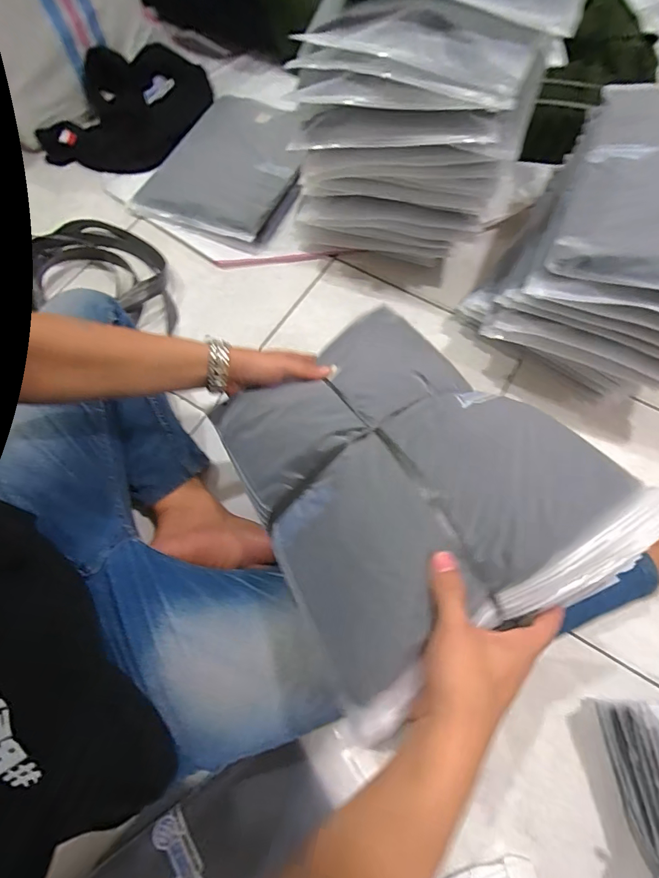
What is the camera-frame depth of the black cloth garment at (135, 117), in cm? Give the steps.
Edge pixels: (37, 129), (191, 128)
Actual size parallel to the image plane ≈ 33.1 cm
Apparent size = √((191 - 37)² + (129 - 128)²) = 154 px
Focal length ≈ 410 px
Depth = focal length × actual size / apparent size = 410 × 33.1 / 154 = 88.1 cm
